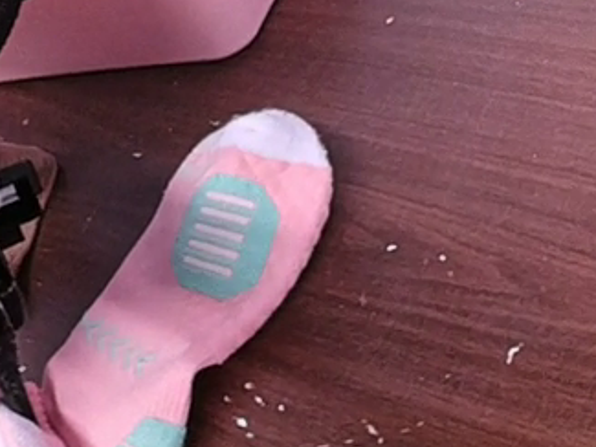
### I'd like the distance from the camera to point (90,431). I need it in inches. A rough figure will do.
9

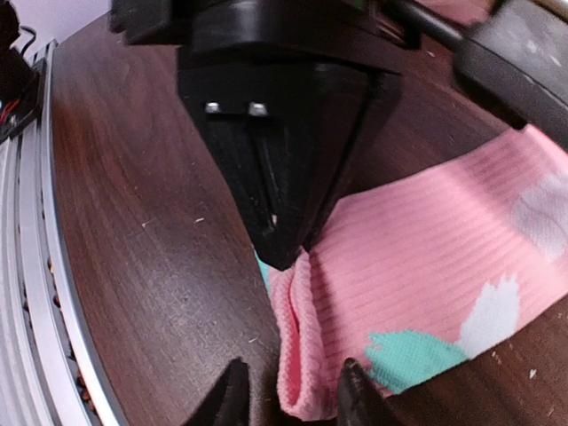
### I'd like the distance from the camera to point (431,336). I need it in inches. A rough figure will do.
4

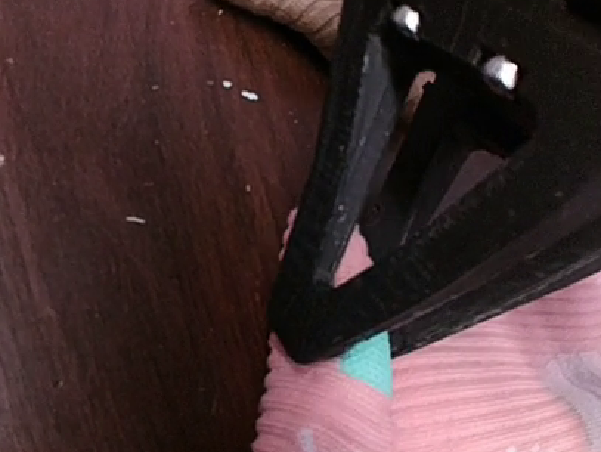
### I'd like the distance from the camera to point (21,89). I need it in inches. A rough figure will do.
4

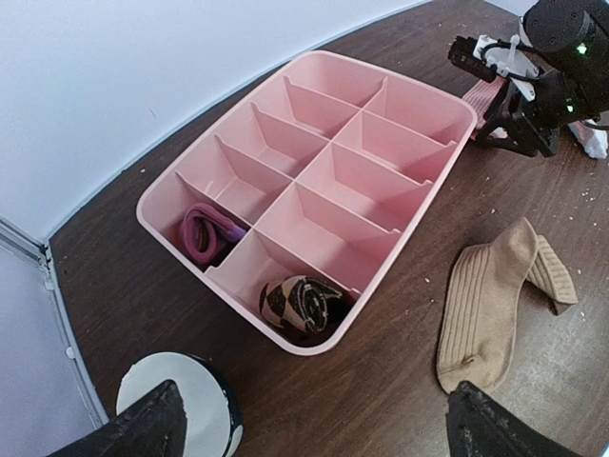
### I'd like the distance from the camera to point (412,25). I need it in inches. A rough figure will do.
21

